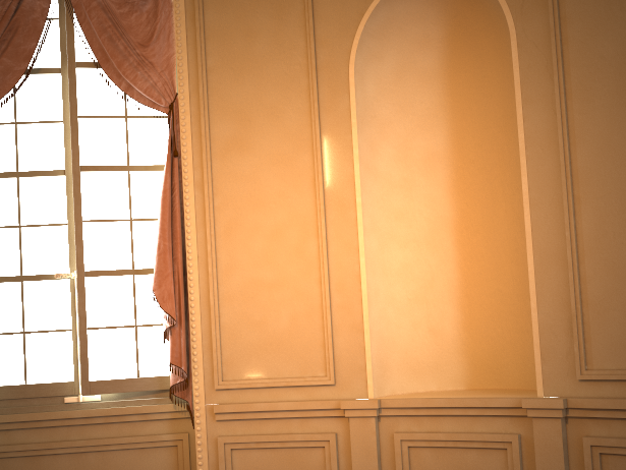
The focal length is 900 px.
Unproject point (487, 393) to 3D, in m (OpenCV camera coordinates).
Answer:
(0.92, 0.84, 4.76)

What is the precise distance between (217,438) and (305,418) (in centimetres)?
53

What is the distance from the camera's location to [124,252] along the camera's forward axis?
534cm

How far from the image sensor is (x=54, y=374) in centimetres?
529

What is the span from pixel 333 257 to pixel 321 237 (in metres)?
0.13

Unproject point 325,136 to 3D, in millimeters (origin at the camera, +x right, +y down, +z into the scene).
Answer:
(68, -543, 5036)

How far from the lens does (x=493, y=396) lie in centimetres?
456

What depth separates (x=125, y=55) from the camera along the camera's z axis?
209 inches

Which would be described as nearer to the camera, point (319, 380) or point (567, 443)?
point (567, 443)

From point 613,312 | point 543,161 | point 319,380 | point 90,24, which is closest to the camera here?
point 613,312

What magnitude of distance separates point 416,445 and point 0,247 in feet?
8.81

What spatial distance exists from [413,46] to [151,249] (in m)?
1.94

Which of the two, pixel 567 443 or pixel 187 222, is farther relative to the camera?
pixel 187 222

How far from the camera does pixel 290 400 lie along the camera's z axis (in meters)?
4.98

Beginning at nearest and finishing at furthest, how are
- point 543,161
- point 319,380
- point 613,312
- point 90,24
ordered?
point 613,312 < point 543,161 < point 319,380 < point 90,24

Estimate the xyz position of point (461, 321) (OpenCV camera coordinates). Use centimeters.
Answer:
(84, 49, 508)

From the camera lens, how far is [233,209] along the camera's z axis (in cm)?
515

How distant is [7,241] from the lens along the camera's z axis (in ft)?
17.6

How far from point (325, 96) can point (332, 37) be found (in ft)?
1.08

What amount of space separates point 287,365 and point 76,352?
129 centimetres

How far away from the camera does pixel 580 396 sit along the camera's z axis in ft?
13.8

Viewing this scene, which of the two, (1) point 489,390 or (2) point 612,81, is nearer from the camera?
(2) point 612,81

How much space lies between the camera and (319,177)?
5010mm
